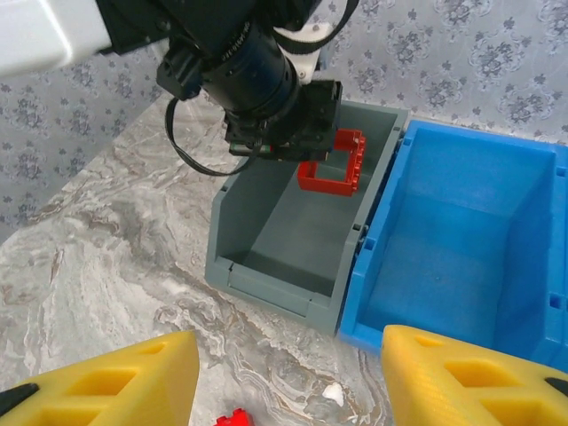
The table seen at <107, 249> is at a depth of 48.2 cm.
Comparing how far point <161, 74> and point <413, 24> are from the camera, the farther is point <413, 24>.
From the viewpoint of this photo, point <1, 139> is 52.1 cm away.
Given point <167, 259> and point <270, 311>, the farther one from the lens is point <167, 259>.
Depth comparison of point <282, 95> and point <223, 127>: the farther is point <223, 127>.
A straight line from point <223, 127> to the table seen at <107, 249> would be 27.3 cm long.
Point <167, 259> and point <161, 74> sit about 30.4 cm from each other.
